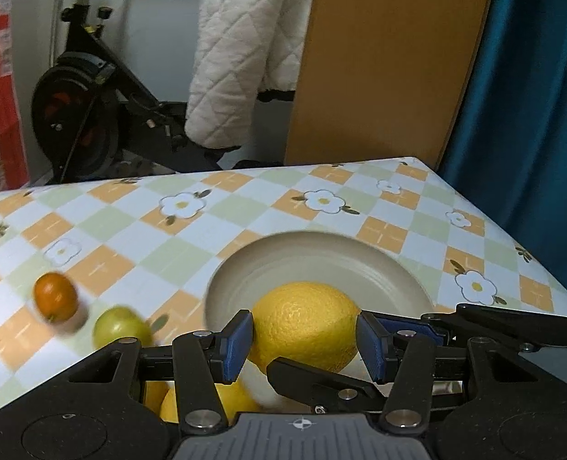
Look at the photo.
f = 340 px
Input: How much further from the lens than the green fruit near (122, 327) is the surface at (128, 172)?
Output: About 1.075 m.
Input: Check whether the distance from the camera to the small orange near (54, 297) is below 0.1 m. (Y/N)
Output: N.
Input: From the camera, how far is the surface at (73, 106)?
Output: About 0.978 m.
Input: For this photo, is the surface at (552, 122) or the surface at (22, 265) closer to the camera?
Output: The surface at (22, 265).
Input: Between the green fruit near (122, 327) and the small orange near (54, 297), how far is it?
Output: About 0.076 m.
